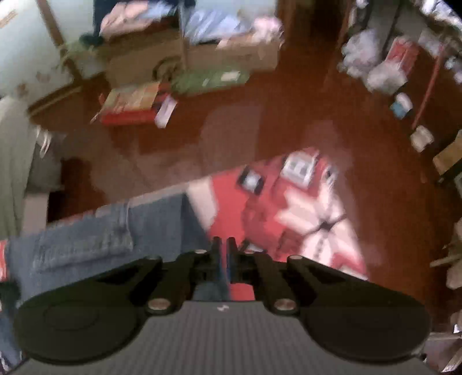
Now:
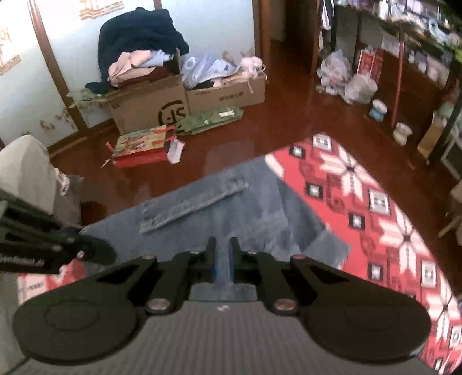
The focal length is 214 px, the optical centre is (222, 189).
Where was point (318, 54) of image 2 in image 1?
[347, 29]
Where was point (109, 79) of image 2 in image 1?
[101, 32]
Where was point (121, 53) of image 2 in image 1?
[116, 3]
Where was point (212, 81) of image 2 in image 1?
[218, 40]
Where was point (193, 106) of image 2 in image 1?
[193, 63]
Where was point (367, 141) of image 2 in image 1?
[381, 137]
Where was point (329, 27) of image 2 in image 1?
[364, 4]
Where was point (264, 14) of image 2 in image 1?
out of view
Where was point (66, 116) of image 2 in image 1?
[62, 66]
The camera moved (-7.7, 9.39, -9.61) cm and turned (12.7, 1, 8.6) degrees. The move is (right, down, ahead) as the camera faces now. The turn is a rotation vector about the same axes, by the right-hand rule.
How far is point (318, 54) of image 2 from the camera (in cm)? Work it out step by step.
Match in image 1: (347, 29)
Lens distortion: too large to triangulate
Estimated depth: about 140.5 cm
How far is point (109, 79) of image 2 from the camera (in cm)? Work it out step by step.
Match in image 1: (101, 32)
Lens distortion: too large to triangulate
Estimated depth: about 84.6 cm
